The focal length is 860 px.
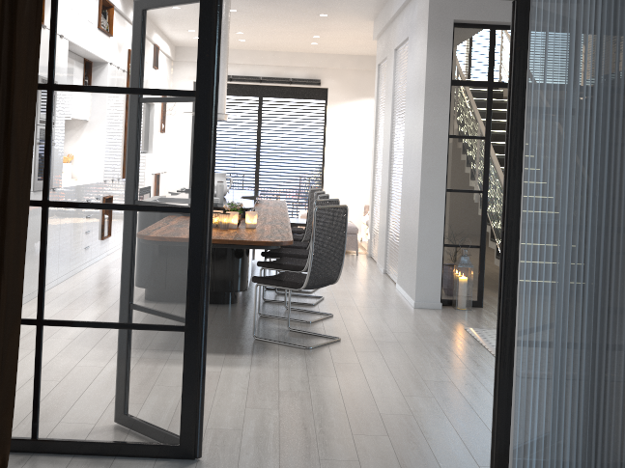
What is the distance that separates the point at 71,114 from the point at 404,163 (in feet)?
18.8

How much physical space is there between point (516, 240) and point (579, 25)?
0.97 metres

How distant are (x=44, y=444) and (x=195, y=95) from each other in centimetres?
167

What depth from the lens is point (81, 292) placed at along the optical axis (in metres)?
3.78

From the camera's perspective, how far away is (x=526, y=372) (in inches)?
143

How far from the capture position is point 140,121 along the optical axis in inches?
147

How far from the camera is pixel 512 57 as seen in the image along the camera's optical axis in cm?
376

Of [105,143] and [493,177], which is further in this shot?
[493,177]

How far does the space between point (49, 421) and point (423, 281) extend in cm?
479

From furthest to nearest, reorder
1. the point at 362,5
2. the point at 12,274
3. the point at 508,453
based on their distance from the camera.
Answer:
the point at 362,5 → the point at 508,453 → the point at 12,274

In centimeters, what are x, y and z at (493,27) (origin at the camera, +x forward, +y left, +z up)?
(806, -172, 197)

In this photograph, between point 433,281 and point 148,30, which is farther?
point 433,281

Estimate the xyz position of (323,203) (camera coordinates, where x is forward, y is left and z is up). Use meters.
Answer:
(7.12, -0.09, 0.26)

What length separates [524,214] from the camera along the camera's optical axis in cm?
356

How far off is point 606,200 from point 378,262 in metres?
7.43

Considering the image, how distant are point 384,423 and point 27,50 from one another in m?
2.58

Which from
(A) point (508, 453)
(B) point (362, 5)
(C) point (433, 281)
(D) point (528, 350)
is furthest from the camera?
(B) point (362, 5)

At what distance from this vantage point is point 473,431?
4482 millimetres

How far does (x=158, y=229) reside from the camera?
3768 millimetres

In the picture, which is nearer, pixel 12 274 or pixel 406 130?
pixel 12 274

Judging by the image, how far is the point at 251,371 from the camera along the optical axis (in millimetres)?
5432

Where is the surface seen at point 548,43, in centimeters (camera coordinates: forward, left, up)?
(352, -98, 79)

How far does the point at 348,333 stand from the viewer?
677 cm
